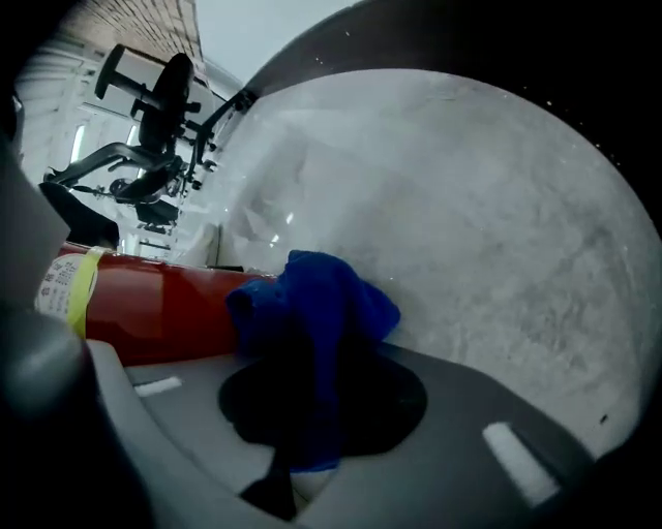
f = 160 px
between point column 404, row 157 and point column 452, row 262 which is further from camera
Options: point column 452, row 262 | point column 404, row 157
point column 404, row 157
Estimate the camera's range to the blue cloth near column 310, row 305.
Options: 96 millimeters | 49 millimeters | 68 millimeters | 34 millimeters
96 millimeters
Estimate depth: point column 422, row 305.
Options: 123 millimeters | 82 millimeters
82 millimeters
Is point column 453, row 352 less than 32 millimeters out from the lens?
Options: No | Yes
No
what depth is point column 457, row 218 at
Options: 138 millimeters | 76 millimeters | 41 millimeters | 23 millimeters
76 millimeters
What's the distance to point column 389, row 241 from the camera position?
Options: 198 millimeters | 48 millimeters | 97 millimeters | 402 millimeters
97 millimeters
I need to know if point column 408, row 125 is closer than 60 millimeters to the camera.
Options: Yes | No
No
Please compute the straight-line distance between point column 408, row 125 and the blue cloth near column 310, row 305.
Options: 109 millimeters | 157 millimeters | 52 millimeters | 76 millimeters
157 millimeters
